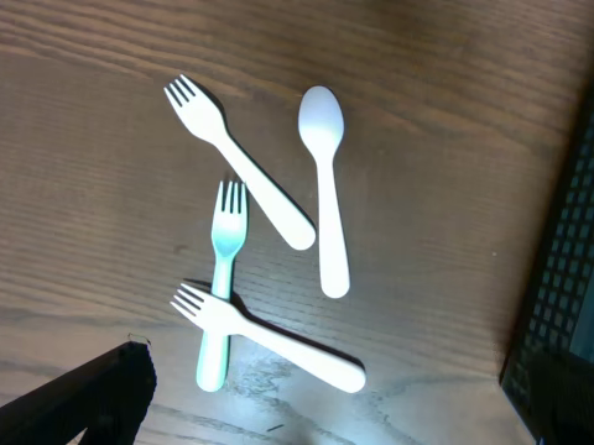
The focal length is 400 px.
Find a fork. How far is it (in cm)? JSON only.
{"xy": [198, 111], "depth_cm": 29.6}
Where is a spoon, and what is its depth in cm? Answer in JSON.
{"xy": [322, 127], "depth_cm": 30.1}
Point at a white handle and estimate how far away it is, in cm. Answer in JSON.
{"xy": [338, 371], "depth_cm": 31.2}
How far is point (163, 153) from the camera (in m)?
0.304
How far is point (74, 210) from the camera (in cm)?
30.3
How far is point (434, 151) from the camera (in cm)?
31.2
